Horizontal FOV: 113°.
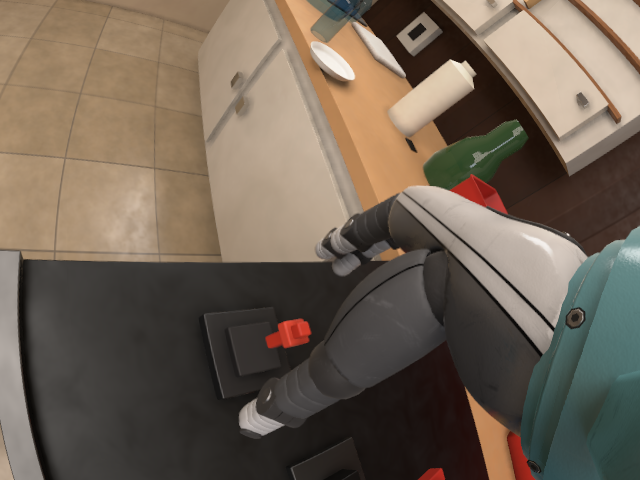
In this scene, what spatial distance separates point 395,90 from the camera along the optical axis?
4.365 feet

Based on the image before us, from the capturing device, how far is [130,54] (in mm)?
1565

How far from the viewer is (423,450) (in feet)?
1.428

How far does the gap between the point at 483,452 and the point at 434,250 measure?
30.20 inches

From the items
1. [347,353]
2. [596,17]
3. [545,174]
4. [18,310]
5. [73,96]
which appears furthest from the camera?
[545,174]

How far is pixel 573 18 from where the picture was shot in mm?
907

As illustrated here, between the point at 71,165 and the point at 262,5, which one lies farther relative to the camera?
the point at 262,5

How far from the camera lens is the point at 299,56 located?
103.8cm

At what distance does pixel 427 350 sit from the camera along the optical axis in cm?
8.5

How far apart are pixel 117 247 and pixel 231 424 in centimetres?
111.5

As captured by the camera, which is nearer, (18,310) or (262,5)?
(18,310)

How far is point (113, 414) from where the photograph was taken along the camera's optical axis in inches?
8.61

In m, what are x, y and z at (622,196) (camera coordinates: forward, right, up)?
(1.113, 1.524, 0.219)

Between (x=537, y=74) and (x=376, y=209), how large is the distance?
145.5 cm

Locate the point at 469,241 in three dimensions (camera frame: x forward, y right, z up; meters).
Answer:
(0.075, 0.037, 0.000)

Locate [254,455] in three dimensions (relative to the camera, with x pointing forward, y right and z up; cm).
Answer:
(28.3, -6.9, -22.7)

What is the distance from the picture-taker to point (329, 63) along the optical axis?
3.110ft

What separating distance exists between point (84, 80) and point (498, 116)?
7.783 feet

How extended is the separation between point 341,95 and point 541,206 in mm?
1292

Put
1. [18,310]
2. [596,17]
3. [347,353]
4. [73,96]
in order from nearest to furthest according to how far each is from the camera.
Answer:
[347,353] < [18,310] < [596,17] < [73,96]

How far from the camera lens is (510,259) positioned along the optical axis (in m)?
0.062

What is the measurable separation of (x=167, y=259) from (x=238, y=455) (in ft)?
3.730

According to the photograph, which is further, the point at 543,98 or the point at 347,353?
the point at 543,98
